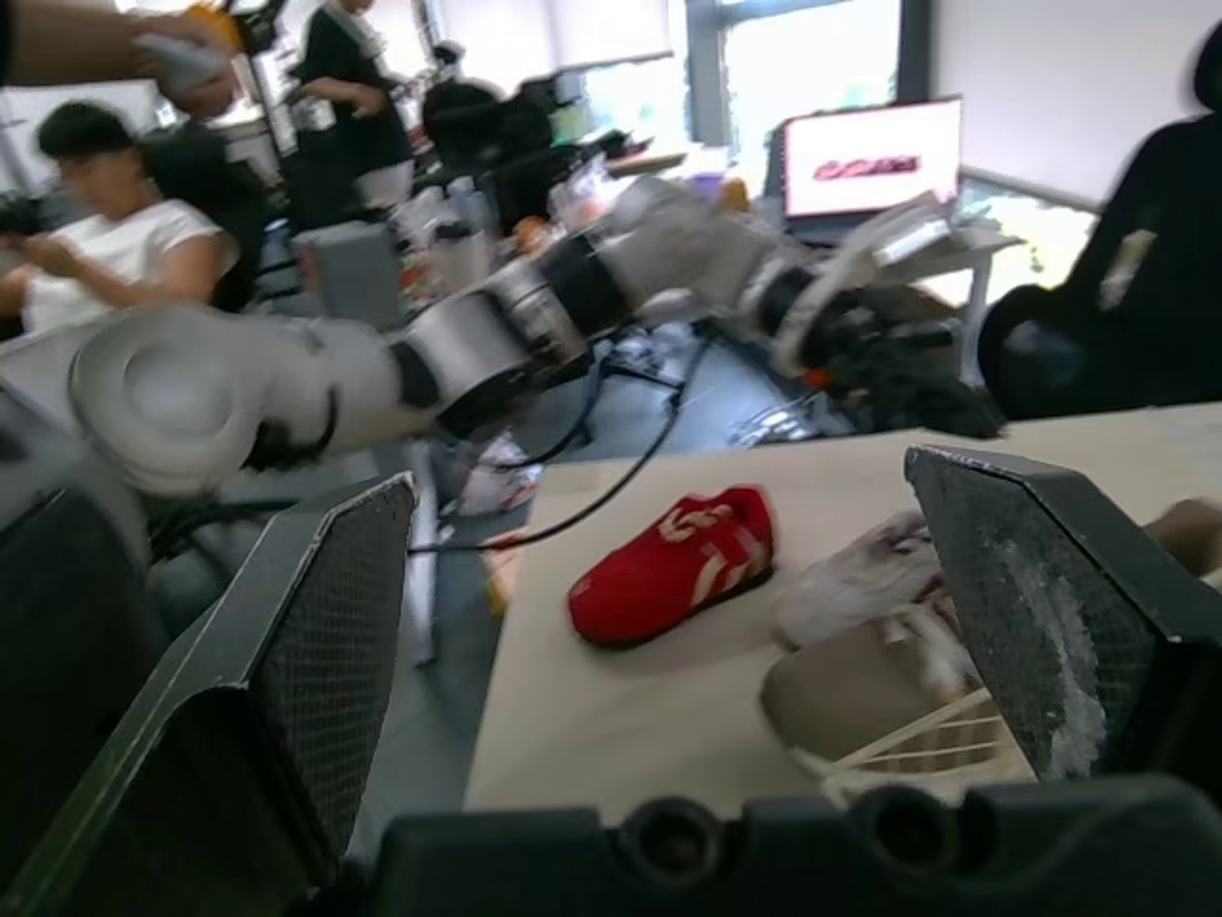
Could you tell me the width of the red shoe at (711, 549)? Answer: 6.8cm
How big is the red shoe at (711, 549) along its longest side? Answer: 15.9cm
